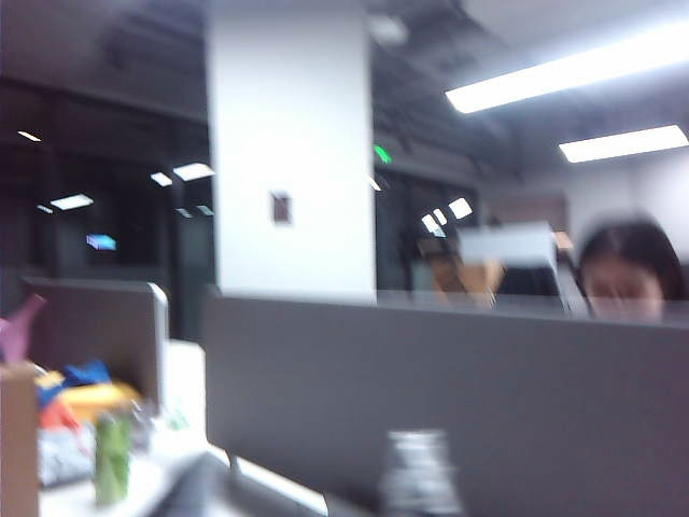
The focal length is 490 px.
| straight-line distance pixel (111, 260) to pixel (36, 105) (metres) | 1.2 |
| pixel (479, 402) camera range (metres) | 0.6 |
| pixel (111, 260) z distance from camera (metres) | 3.8 |
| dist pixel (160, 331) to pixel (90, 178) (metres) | 3.0 |
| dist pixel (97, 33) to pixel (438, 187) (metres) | 3.8 |
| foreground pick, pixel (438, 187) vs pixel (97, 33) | pixel (97, 33) |
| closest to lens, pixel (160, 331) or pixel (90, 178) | pixel (160, 331) |
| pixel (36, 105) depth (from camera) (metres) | 3.4 |
